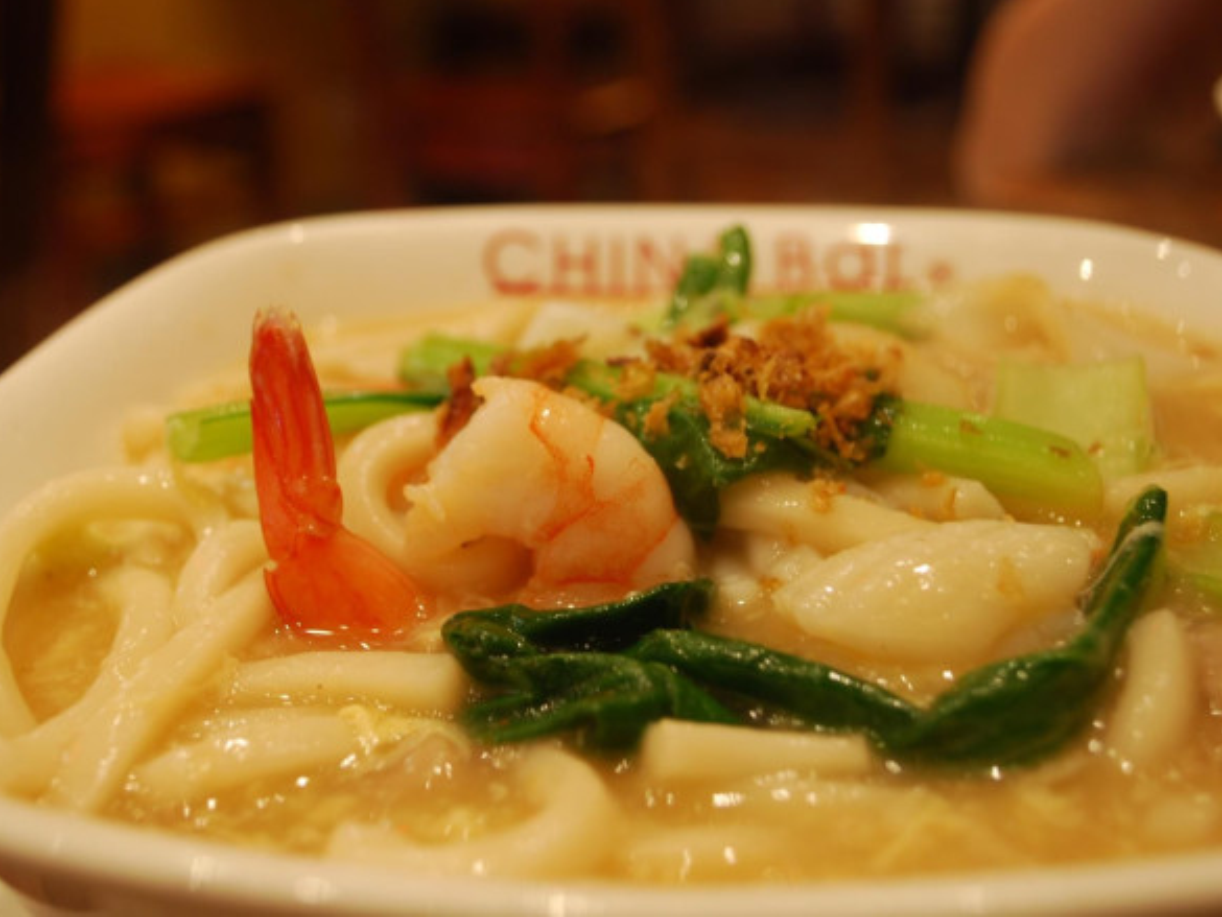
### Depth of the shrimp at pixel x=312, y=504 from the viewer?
Approx. 28.8cm.

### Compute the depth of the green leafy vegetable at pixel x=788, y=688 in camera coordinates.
Approx. 27.4cm.

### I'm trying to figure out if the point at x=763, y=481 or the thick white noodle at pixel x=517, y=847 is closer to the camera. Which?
The thick white noodle at pixel x=517, y=847.

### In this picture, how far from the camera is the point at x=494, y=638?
Approx. 28.4cm.

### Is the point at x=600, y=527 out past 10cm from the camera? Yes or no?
Yes.

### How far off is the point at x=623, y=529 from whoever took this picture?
Approx. 29.6cm.

